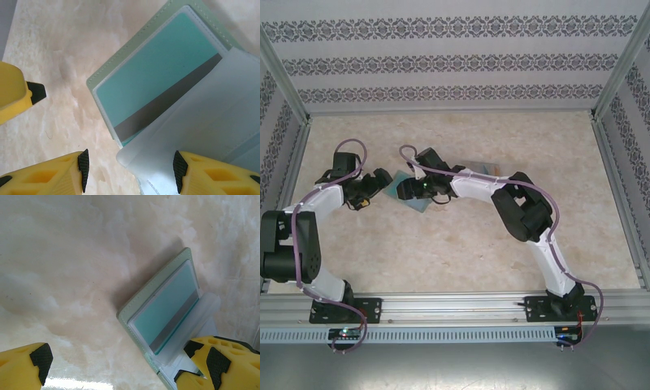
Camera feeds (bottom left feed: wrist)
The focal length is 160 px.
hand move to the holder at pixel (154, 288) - right 23 mm, up 12 mm, forward 64 mm
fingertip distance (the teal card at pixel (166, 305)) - 76 mm
